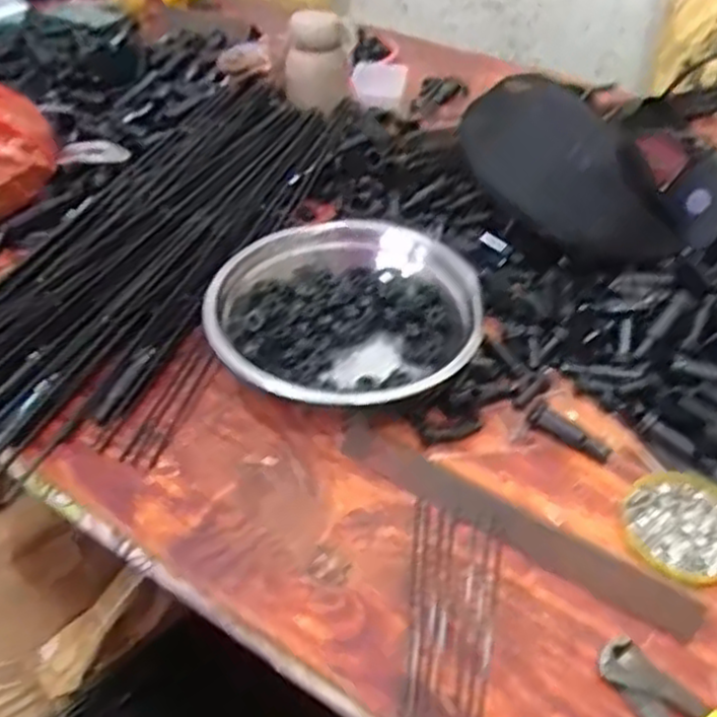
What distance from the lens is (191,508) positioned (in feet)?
1.778

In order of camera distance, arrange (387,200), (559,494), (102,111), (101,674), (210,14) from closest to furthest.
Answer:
(559,494) → (387,200) → (102,111) → (101,674) → (210,14)

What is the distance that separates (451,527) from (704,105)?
2.649 feet

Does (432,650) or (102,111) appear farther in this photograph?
(102,111)

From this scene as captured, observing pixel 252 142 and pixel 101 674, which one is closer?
pixel 252 142

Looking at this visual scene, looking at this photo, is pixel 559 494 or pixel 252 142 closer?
pixel 559 494

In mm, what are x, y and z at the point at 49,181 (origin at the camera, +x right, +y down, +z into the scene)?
(-317, -182, 787)

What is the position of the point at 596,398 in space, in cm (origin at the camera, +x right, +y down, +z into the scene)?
(19.4, 3.2, 61.0)

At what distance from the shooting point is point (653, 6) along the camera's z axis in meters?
1.768

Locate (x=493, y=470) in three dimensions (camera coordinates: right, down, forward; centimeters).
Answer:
(10.1, 8.3, 56.2)

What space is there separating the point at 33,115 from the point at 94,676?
801 millimetres

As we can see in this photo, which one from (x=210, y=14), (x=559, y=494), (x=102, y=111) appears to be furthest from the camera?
(x=210, y=14)

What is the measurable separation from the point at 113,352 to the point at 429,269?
0.911 feet

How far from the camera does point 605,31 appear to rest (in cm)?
184.9

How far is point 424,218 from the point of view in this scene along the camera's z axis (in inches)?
31.31

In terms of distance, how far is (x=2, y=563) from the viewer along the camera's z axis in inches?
38.64

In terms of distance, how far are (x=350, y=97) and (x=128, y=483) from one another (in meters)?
0.600

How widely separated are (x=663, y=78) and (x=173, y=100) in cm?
124.4

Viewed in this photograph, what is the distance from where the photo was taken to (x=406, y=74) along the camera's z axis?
1.089 m

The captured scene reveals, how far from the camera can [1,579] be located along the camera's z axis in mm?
997

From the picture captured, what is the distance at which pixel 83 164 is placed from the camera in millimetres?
827

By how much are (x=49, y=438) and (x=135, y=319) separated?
0.422 feet

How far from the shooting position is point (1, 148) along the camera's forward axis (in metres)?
0.770
